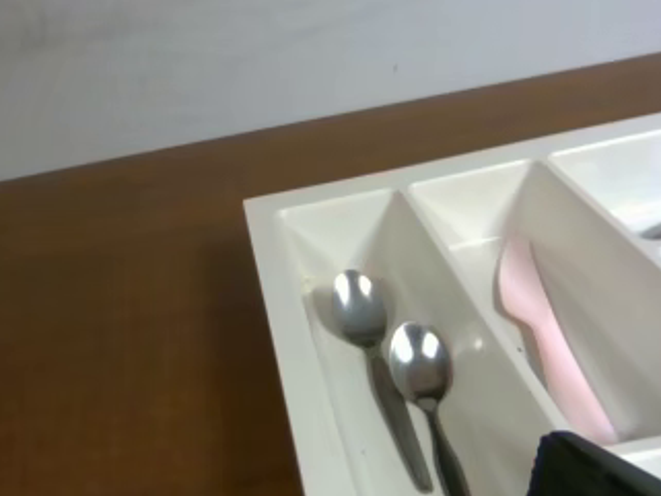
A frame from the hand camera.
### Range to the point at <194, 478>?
I'd estimate 30.0 cm.

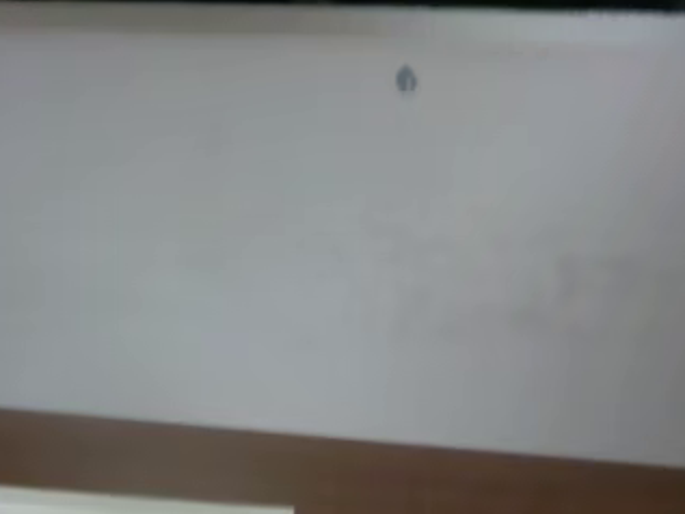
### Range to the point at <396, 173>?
I'd estimate 61.4 cm.

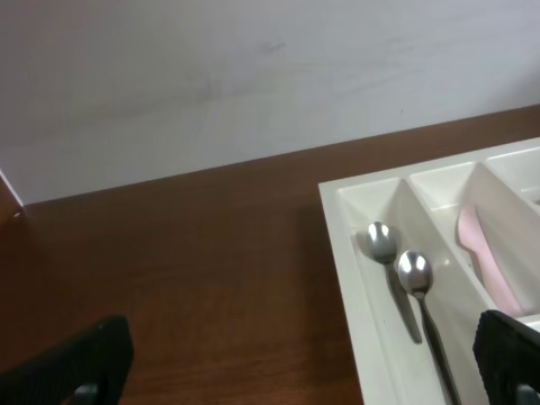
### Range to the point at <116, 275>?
I'd estimate 44.4 cm.

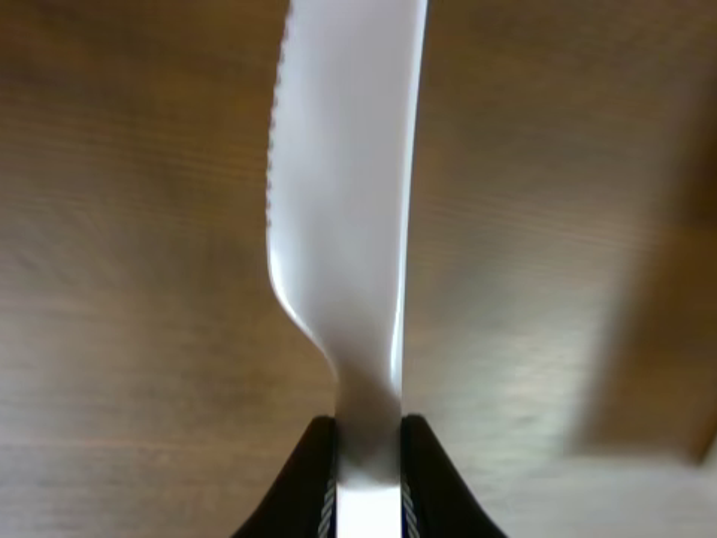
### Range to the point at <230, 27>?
I'd estimate 11.2 cm.

